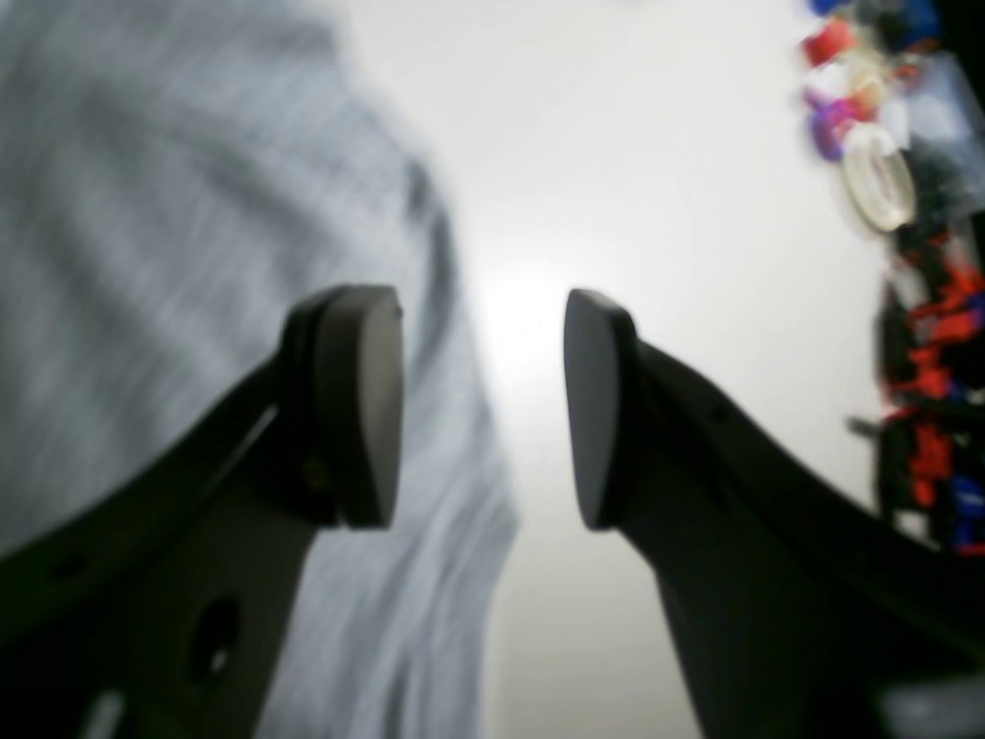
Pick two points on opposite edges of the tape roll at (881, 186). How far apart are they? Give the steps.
Actual size: about 11.9 cm
Edge pixels: (852, 126), (899, 227)
Size in pixels = sqrt((899 - 852)^2 + (227 - 126)^2) = 111 px
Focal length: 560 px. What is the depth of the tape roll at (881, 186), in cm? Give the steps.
Depth = focal length * actual size / size in pixels = 560 * 11.9 / 111 = 60.0 cm
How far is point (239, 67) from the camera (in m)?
0.222
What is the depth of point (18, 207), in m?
0.168
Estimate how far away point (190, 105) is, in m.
0.206
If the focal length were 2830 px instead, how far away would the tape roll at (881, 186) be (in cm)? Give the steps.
Depth = focal length * actual size / size in pixels = 2830 * 11.9 / 111 = 303.4 cm
